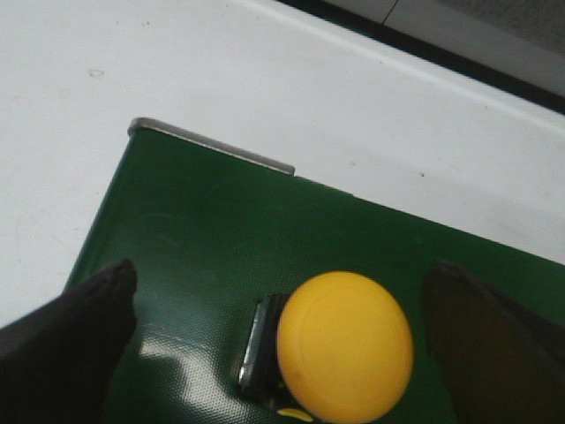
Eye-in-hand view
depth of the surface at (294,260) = 20 centimetres.
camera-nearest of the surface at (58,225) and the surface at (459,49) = The surface at (58,225).
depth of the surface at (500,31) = 32 centimetres.
